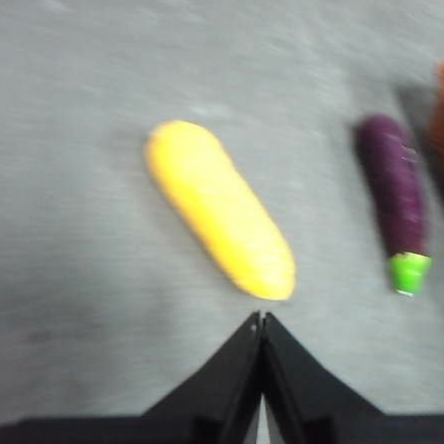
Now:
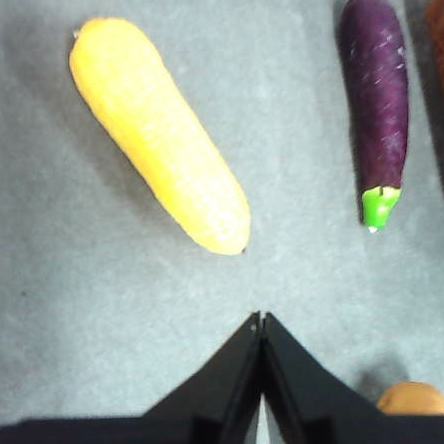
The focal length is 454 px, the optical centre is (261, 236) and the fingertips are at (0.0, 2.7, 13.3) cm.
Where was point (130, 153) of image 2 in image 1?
[191, 219]
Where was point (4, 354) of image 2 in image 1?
[68, 378]
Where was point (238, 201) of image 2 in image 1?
[281, 252]
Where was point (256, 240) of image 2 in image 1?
[298, 297]
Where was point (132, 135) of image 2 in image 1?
[193, 203]
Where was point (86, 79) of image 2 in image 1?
[159, 164]
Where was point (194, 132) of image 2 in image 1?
[247, 197]
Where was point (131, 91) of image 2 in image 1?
[196, 168]
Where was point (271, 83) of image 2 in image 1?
[303, 179]
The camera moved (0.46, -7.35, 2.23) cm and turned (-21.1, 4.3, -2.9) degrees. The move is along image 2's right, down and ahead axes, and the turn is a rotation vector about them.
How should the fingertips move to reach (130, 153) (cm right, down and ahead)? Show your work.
In image 1: (191, 219)
Lens distortion: small
With the camera's turn undone = (191, 219) rotated by (21.1, -4.3, 2.9) degrees = (153, 34)
Disparity in y = 34 - 153 = -119 px
Pixels from centre = 34 - 236 = -202 px
Depth = (focal length × move down - pixels from centre × move ahead) / disparity = (454 × (-7.35) - (-202) × 2.23) / (-119) = (-3336.9 - (-450.46)) / (-119) = -2886.44 / (-119) = 24.3 cm
Right of the camera = (x - centre x) × depth / focal length = (130 - 261) × 24.3 / 454 = -7.0 cm
Down from the camera = (y - centre y) × depth / focal length = (153 - 236) × 24.3 / 454 = -4.4 cm
Offset = (right, down, depth) - fingertips = (-7.0, -4.4, 24.3) - (0.0, 2.7, 13.3) = (-7.0, -7.1, 11.0) cm
Is that point where the fingertips would close? no
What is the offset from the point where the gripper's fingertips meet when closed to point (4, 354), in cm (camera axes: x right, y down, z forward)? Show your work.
In image 1: (68, 378)
Lens distortion: small
With the camera's turn undone = (68, 378) rotated by (21.1, -4.3, 2.9) degrees = (32, 198)
Disparity in y = 198 - 354 = -156 px
Pixels from centre = 198 - 236 = -38 px
Depth = (focal length × move down - pixels from centre × move ahead) / disparity = (454 × (-7.35) - (-38) × 2.23) / (-156) = (-3336.9 - (-84.74)) / (-156) = -3252.16 / (-156) = 20.8 cm
Right of the camera = (x - centre x) × depth / focal length = (4 - 261) × 20.8 / 454 = -11.8 cm
Down from the camera = (y - centre y) × depth / focal length = (354 - 236) × 20.8 / 454 = 5.4 cm
Offset = (right, down, depth) - fingertips = (-11.8, 5.4, 20.8) - (0.0, 2.7, 13.3) = (-11.8, 2.7, 7.5) cm
Is that point where the fingertips would close? no
